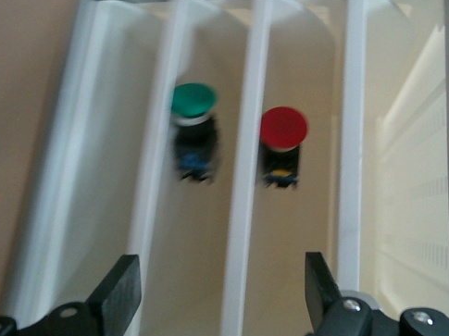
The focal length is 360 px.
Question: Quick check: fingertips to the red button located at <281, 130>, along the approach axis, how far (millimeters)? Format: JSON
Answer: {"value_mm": 109}

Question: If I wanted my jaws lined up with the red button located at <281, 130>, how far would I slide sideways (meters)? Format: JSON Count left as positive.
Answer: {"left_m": -0.037}

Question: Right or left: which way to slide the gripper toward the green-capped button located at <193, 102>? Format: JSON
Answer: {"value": "left"}

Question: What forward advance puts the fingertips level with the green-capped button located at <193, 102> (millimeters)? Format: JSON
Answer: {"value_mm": 104}

